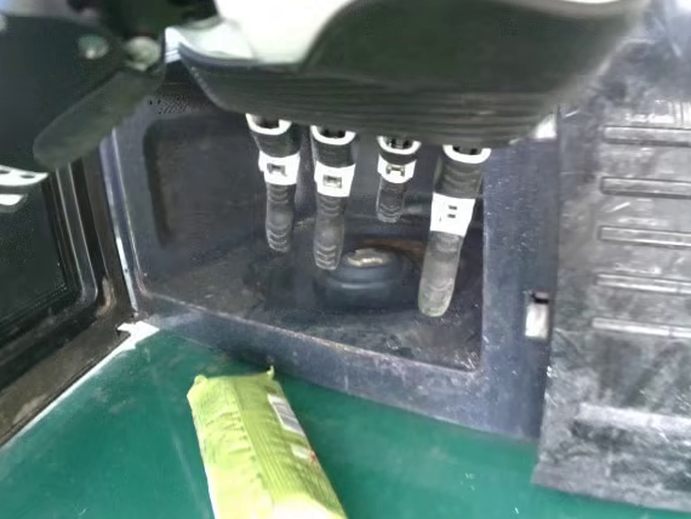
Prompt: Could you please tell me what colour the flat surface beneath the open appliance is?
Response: The surface is dark green.

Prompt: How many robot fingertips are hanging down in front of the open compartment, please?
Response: Four

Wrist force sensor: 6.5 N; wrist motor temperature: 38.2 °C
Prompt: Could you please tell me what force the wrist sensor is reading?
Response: 6.5 N

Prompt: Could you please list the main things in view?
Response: Robot hand, open microwave, packet, green surface

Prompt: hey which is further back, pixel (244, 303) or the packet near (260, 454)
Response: pixel (244, 303)

